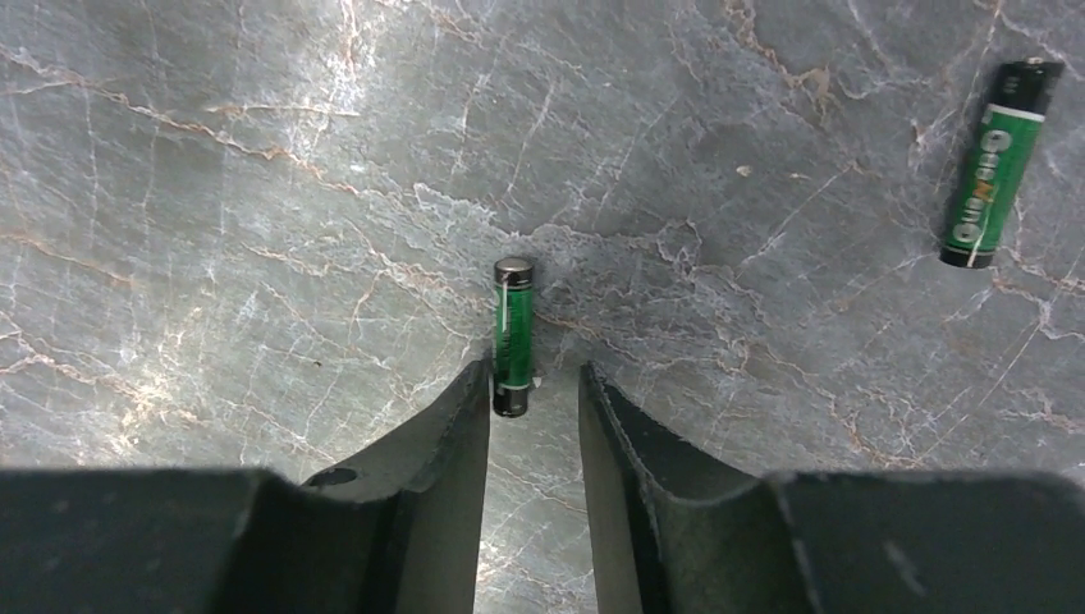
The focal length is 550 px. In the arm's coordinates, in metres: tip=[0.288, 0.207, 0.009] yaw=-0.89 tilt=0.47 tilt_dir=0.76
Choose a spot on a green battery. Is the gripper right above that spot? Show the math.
Green battery: pixel (1019, 99)
Spot straight below the gripper: (533, 370)
Error right in the image ≈ 0.101 m
Error up in the image ≈ 0.069 m
Image right, in the arm's axes = (cos(yaw), sin(yaw)) = (cos(-0.89), sin(-0.89)) = (0.629, -0.777)
Image up, in the arm's axes = (-sin(yaw), cos(yaw)) = (0.777, 0.629)
Move = error right × image right + error up × image up = 0.101 × (0.629, -0.777) + 0.069 × (0.777, 0.629) = (0.117, -0.035) m
Goal = tip + move = (0.288, 0.207) + (0.117, -0.035) = (0.405, 0.172) m
Length of the move = √(0.117² + (-0.035)²) = 0.122 m
Lined up (within 0.02 m)? 0.122 ≥ 0.02, so no
